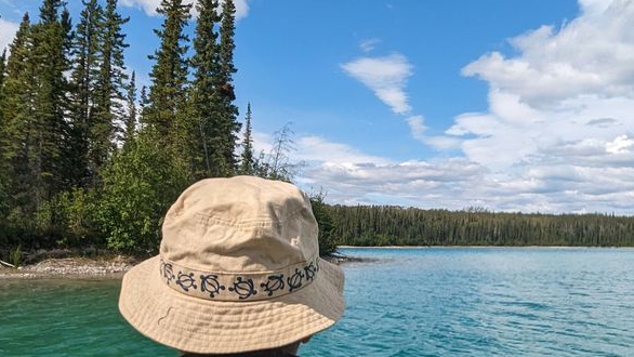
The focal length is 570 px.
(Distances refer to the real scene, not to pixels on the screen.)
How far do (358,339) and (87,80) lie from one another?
46.0 metres

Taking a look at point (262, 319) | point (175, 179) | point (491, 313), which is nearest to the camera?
point (262, 319)

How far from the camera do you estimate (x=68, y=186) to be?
4880 centimetres

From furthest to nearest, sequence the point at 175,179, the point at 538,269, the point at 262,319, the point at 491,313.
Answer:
the point at 538,269
the point at 175,179
the point at 491,313
the point at 262,319

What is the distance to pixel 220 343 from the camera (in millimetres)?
1618

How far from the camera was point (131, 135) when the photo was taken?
47.6 meters

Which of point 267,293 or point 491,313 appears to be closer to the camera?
point 267,293

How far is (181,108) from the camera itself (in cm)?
5010

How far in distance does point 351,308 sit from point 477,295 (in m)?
8.52

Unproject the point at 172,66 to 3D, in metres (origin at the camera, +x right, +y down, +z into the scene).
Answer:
(-12.17, -9.30, 50.33)

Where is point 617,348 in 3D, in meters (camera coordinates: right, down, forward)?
(7.55, 4.29, 13.46)

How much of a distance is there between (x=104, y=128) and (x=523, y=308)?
42.5 meters

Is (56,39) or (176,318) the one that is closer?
(176,318)

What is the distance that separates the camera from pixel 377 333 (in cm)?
1580

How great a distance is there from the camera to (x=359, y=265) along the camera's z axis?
181 ft

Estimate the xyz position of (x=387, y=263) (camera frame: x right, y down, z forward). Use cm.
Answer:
(778, 937, 6064)

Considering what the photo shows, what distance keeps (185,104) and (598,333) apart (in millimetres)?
39900

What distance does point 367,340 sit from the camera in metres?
14.7

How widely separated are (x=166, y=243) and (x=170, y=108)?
5138cm

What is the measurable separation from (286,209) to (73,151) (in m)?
52.3

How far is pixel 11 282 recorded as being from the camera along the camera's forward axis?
91.6ft

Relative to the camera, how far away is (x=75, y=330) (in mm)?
15048

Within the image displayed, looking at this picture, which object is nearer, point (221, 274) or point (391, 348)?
point (221, 274)
